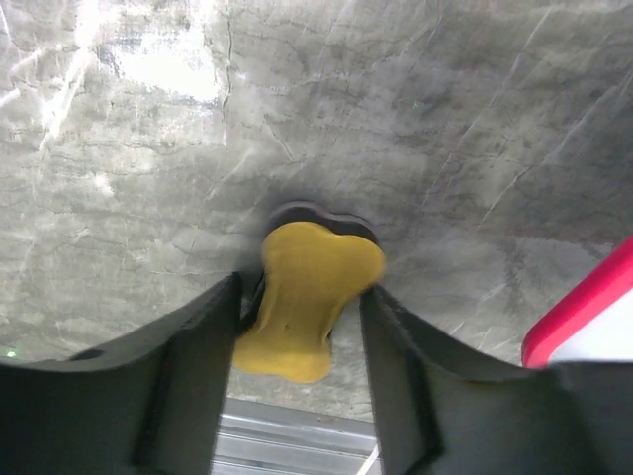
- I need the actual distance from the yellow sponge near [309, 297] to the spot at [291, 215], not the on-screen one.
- 1.1 in.
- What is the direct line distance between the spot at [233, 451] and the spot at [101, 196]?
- 6.3 in.
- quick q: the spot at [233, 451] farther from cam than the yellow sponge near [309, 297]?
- Yes.
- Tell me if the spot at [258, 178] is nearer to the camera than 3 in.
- No.
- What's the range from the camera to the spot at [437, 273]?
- 5.8 in.
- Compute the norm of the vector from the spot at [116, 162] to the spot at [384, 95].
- 3.4 in.
